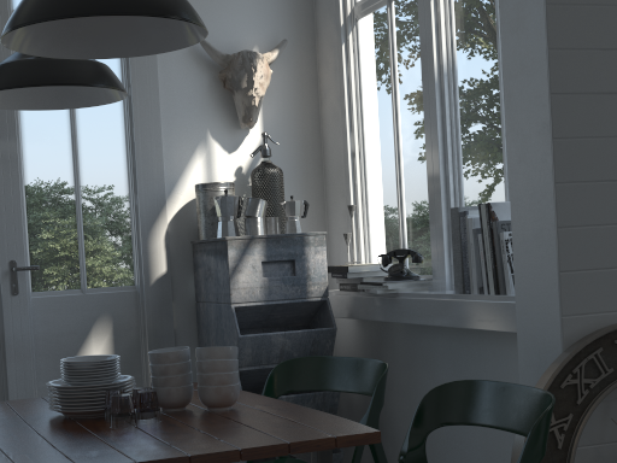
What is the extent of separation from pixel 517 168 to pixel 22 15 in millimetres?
1771

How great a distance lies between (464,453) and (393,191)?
1.35m

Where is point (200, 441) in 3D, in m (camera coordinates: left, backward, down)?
(0.30, -2.90, 0.58)

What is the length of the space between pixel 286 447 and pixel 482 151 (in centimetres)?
208

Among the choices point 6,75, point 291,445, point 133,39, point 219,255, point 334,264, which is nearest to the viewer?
point 291,445

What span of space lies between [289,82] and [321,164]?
18.6 inches

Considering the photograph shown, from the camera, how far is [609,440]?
3676 millimetres

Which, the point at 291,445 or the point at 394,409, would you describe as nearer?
the point at 291,445

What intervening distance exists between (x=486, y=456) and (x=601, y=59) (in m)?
1.69

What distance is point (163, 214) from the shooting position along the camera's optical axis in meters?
5.51

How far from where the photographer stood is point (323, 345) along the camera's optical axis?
16.7ft

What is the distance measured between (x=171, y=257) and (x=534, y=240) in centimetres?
233

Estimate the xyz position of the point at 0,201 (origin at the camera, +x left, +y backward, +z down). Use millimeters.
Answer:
(1520, -5207, -147)

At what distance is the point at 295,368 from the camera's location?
14.8 feet

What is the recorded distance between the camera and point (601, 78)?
3.72 meters

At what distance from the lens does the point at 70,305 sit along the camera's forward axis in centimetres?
537

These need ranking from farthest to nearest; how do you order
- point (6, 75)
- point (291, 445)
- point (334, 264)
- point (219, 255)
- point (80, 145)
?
point (334, 264) → point (80, 145) → point (219, 255) → point (6, 75) → point (291, 445)

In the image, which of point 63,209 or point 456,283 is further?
point 63,209

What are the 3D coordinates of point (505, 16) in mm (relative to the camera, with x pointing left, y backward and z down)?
(-690, -3867, -754)

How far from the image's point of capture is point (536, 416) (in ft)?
10.1

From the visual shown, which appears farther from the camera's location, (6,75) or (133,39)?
(6,75)

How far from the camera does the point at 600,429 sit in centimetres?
366

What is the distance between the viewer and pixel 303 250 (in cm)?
512
